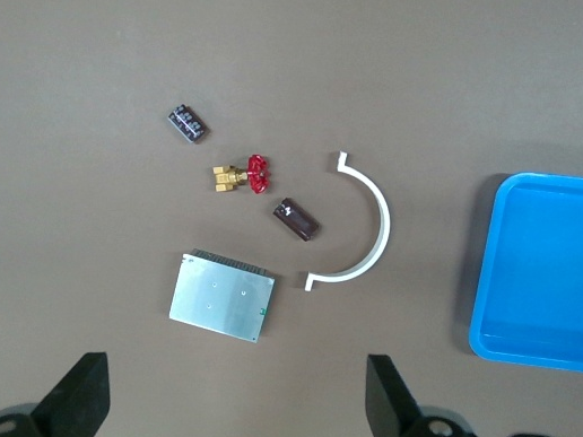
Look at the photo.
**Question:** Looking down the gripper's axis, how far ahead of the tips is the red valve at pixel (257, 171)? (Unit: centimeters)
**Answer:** 42 centimeters.

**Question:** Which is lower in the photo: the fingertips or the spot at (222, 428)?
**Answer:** The spot at (222, 428).

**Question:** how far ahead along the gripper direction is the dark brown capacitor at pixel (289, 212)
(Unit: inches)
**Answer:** 17 inches.

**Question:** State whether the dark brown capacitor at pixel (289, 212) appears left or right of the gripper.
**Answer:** Right.

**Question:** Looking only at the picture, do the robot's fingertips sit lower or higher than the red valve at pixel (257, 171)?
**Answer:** Lower.

